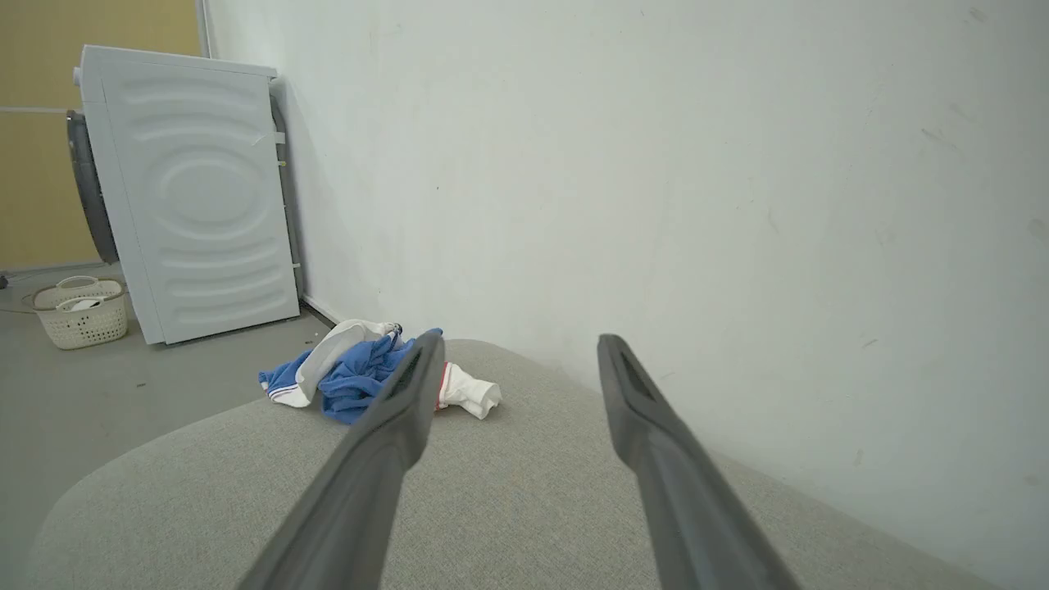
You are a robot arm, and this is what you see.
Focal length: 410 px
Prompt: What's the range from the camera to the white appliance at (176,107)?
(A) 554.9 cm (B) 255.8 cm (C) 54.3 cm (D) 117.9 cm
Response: D

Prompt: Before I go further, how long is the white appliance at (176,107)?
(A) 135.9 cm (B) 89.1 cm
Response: B

